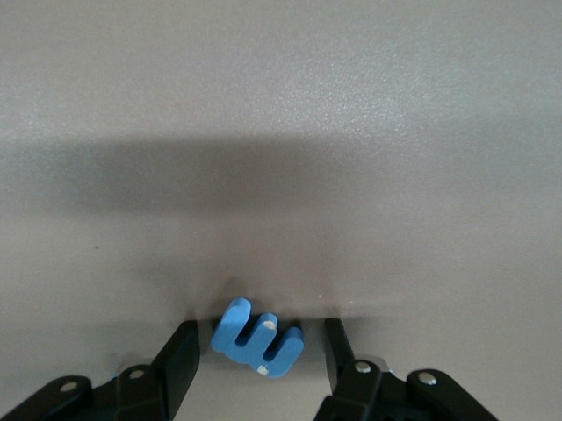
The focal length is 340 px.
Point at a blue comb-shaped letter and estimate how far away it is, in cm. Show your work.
Location: (248, 350)
Edges: (221, 319), (294, 360)
Span in pixels = sqrt((294 - 221)^2 + (360 - 319)^2) = 84 px
Physical span: about 3.5 cm
Distance from the camera = focal length * physical span / span in pixels = 340 * 3.5 / 84 = 14.2 cm
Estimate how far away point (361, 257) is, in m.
0.140
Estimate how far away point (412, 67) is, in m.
0.125
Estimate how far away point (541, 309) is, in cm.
14.5
